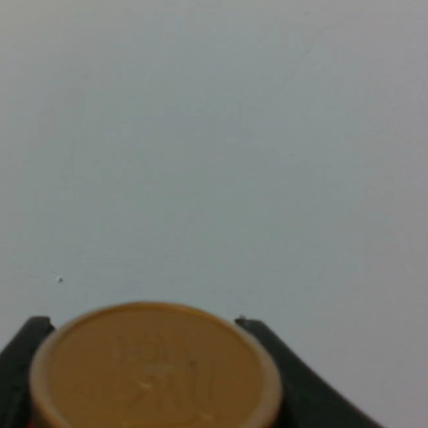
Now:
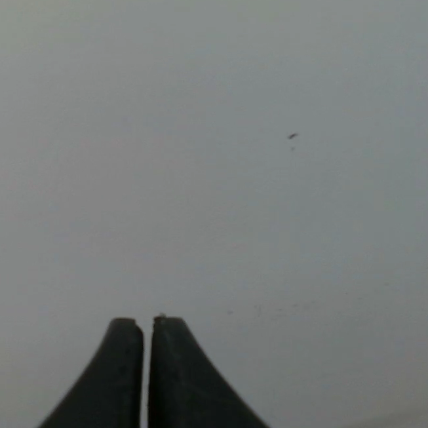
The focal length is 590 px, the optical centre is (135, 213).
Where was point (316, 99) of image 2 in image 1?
out of view
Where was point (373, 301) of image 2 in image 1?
out of view
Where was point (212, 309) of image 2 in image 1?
out of view
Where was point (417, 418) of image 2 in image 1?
out of view
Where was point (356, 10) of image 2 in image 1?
out of view
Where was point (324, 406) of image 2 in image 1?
out of view
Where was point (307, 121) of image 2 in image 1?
out of view
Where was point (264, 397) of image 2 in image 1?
out of view
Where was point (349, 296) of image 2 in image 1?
out of view
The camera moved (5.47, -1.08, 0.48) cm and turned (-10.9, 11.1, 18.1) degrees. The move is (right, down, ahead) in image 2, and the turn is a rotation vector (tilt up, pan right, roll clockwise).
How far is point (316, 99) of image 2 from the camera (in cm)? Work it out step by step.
Same point in image 1: out of view, so can't triangulate
Depth by eye ≈ 32.3 cm
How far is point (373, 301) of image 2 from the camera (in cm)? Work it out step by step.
Same point in image 1: out of view, so can't triangulate
Depth by eye ≈ 41.6 cm
